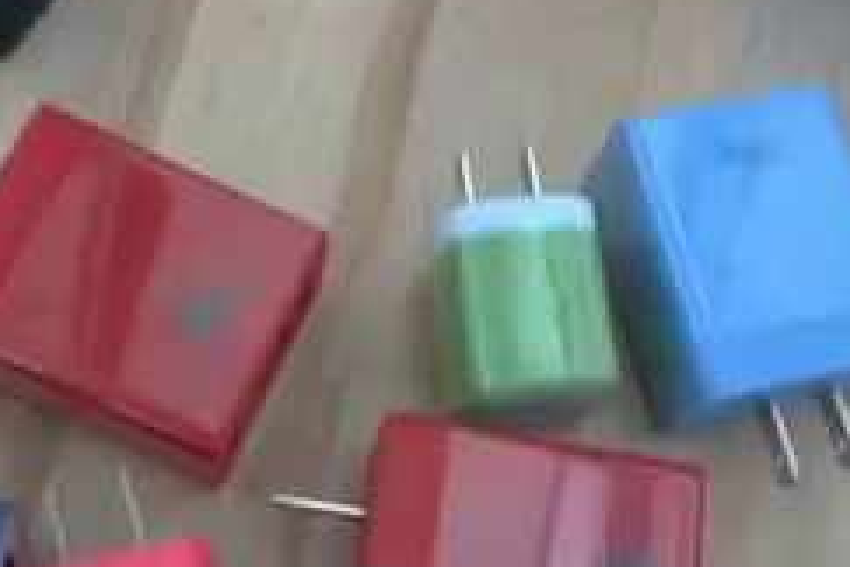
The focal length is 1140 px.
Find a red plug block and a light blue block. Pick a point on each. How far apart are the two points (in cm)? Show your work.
Red plug block: at (124, 278), depth ≈ 18.3 cm
Light blue block: at (764, 295), depth ≈ 19.5 cm
Difference in the image plane ≈ 10.7 cm
Depth difference = 19.5 - 18.3 = 1.2 cm
Straight-line distance = √(difference in the image plane² + depth difference²) = √(10.7² + 1.2²) = 10.8 cm
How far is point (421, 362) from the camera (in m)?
0.21
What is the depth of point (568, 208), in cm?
19.5
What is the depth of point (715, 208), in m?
0.20
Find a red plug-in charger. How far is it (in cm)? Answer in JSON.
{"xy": [498, 516], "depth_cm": 17.8}
